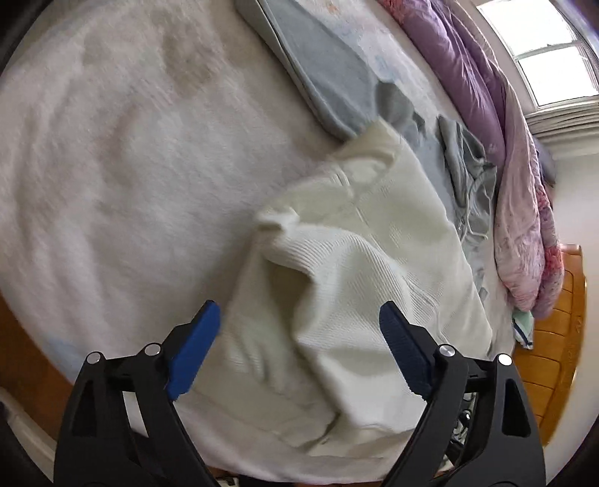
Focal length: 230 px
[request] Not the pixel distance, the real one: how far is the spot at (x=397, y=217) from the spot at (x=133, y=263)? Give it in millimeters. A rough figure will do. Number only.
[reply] 225
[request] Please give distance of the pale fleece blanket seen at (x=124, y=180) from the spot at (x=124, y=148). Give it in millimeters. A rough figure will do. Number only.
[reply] 28
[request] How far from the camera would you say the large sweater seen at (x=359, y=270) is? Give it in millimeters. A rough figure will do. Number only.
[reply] 159
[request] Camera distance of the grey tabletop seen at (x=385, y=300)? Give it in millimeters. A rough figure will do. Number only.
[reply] can't see any grey tabletop
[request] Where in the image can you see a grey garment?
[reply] (x=468, y=169)
